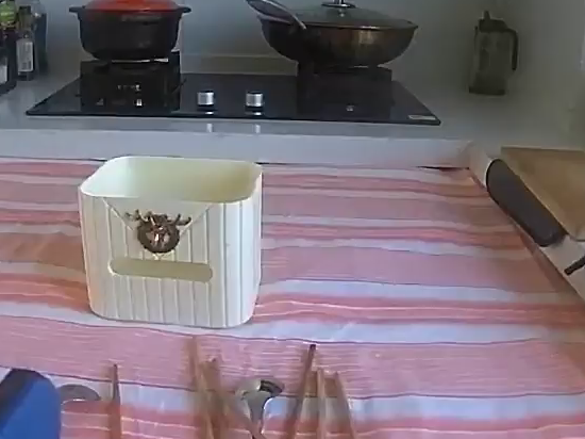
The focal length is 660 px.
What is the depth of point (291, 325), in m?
0.59
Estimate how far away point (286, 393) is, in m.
0.50
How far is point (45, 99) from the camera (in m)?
1.17
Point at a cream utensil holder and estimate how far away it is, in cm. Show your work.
Pixel: (168, 228)
Edge pixels: (83, 241), (260, 241)
Size in the image = 260 - 83 = 177 px
True size ~ 16.1 cm
Depth = focal length * true size / size in the image = 660 * 16.1 / 177 = 60.0 cm
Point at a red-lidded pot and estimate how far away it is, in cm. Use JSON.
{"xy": [127, 26], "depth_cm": 118.2}
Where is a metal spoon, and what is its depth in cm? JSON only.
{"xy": [257, 391], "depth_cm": 49.6}
